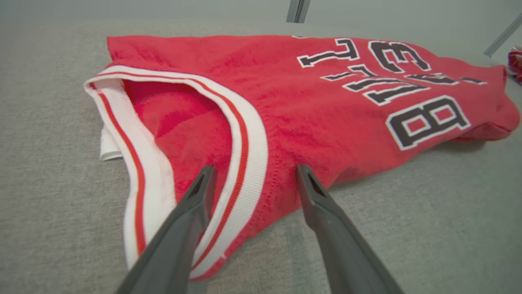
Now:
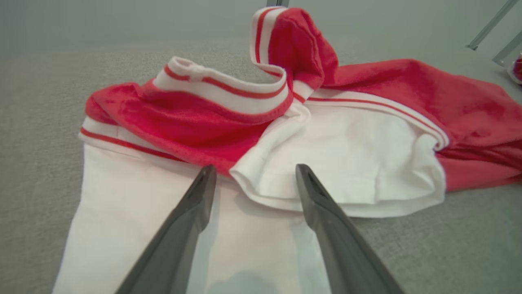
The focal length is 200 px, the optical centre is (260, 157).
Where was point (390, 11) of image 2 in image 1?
[402, 18]
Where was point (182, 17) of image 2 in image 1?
[217, 11]
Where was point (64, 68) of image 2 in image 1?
[141, 26]
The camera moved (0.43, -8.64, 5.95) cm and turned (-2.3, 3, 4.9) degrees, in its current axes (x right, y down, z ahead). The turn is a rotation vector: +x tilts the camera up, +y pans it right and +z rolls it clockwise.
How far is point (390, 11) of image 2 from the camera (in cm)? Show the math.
In image 1: (402, 18)
Lens distortion: too large to triangulate
Depth ≈ 62.7 cm
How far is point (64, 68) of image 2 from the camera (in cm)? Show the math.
In image 1: (141, 26)
Lens distortion: too large to triangulate
Depth ≈ 18.7 cm
